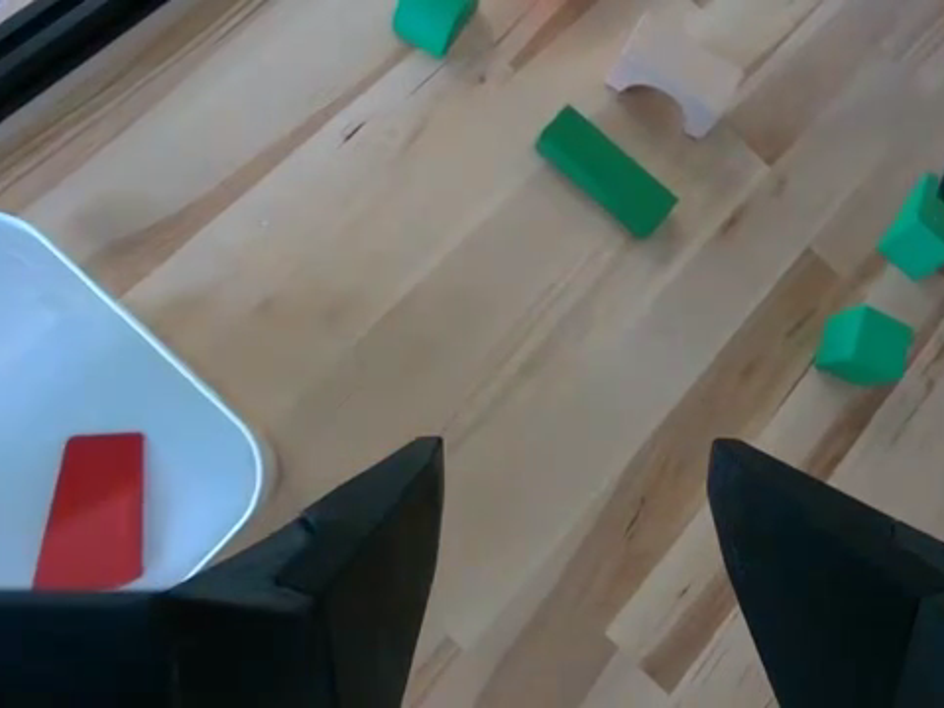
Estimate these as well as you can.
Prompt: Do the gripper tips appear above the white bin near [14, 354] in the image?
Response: no

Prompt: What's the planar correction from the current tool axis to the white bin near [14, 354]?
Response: 232 millimetres to the left; 35 millimetres down

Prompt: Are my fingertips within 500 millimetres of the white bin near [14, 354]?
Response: yes

